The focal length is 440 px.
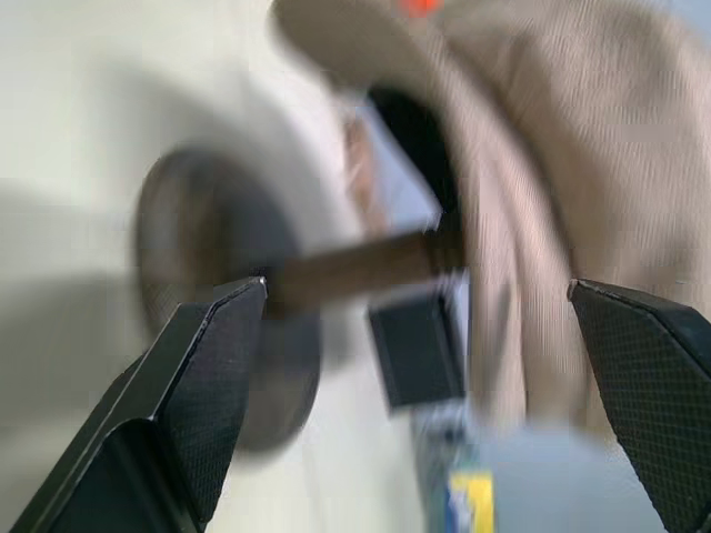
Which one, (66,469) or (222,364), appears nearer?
(66,469)

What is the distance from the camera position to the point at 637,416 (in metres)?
0.078

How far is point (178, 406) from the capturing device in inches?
2.38

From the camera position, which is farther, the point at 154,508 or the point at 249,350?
the point at 249,350

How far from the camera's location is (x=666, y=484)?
7.0cm

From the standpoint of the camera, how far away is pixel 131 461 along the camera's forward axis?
0.184 ft

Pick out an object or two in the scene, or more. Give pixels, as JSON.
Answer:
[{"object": "dark brown turned-wood hat stand", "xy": [356, 271]}]

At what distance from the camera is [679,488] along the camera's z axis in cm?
6.8

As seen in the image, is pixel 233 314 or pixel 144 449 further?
pixel 233 314

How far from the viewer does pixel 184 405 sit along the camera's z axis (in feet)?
0.204

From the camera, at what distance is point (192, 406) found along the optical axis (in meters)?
0.064

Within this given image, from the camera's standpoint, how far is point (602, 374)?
9.2 cm

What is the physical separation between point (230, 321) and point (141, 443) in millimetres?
27

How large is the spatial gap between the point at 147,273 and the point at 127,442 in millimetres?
101

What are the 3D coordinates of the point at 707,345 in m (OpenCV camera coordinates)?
(0.053, 0.012, 0.064)

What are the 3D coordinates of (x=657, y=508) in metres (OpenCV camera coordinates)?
(0.052, 0.041, 0.073)
